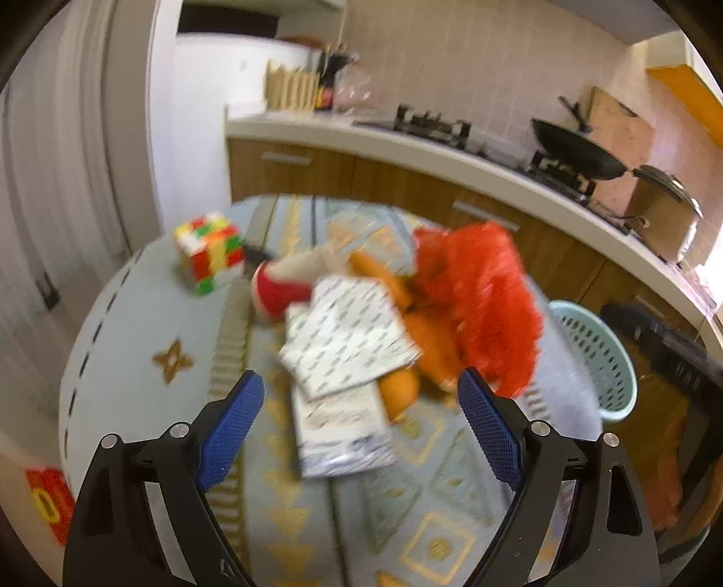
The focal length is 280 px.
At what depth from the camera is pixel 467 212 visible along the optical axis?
0.502 metres

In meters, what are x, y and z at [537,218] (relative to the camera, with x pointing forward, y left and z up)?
(0.440, -0.342, 0.156)

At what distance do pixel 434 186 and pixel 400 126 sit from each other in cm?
25.6

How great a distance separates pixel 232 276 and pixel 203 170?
530mm

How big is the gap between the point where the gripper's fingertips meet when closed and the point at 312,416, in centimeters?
4.8

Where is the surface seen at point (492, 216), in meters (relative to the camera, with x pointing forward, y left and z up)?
(0.483, -0.258, 0.163)

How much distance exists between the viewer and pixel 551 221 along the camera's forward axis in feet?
1.382

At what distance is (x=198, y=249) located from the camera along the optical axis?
0.690 feet

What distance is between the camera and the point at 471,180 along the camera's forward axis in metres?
0.454

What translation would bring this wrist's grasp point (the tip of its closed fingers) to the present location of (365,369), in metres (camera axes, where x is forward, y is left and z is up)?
(0.041, -0.003, -0.010)

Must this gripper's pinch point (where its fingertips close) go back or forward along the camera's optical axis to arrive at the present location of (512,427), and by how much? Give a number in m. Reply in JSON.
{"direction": "back", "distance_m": 0.061}

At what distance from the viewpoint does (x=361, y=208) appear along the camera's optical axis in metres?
0.431

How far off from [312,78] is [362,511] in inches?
39.14

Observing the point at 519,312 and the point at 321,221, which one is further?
the point at 321,221

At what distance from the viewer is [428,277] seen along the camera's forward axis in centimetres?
25.2

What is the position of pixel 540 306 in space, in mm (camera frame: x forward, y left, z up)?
(323, -247, -10)

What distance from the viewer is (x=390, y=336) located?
0.623 ft

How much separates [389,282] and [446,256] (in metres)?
0.065

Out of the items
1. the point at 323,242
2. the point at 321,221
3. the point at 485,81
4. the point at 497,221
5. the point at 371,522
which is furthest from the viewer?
the point at 485,81

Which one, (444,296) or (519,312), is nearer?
(519,312)

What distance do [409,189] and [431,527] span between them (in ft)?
1.793

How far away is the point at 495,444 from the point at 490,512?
137 mm

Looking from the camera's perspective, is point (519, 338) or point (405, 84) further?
point (405, 84)

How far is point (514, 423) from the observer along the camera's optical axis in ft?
0.233

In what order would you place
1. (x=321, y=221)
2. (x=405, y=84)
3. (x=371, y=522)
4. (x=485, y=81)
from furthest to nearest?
(x=405, y=84) → (x=485, y=81) → (x=321, y=221) → (x=371, y=522)

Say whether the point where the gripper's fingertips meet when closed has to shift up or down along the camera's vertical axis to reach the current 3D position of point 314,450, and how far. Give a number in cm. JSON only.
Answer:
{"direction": "down", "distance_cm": 4.8}

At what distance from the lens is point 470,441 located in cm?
18.4
